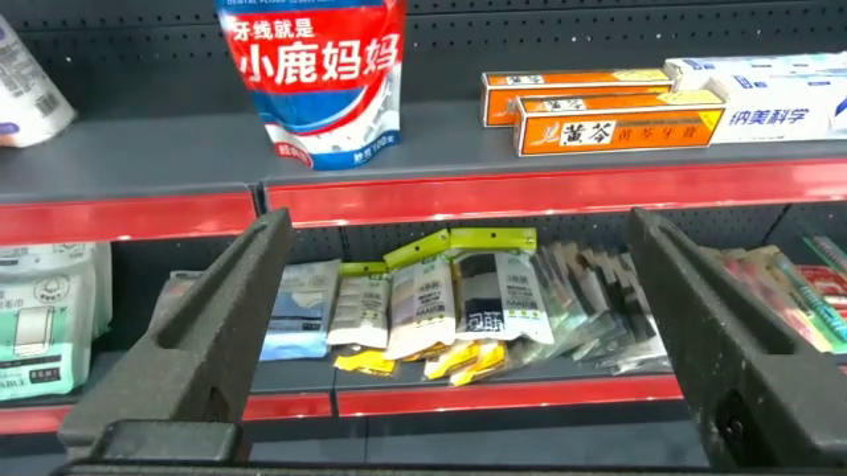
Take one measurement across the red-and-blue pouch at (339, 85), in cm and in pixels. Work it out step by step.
True size ≈ 13.0 cm
Endpoints: (245, 85), (400, 85)
Size in the image = 400 - 245 = 155 px
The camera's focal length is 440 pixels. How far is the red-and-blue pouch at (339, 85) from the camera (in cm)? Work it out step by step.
Depth = focal length · true size / size in the image = 440 · 13.0 / 155 = 36.9 cm
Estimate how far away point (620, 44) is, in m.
0.61
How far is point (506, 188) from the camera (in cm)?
40.1
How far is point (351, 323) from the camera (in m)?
0.74
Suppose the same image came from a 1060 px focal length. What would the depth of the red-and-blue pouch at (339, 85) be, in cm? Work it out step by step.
Depth = focal length · true size / size in the image = 1060 · 13.0 / 155 = 88.9 cm
